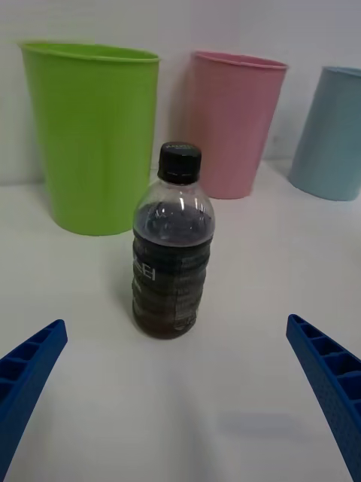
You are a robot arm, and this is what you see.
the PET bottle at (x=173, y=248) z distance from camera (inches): 9
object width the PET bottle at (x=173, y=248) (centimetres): 6
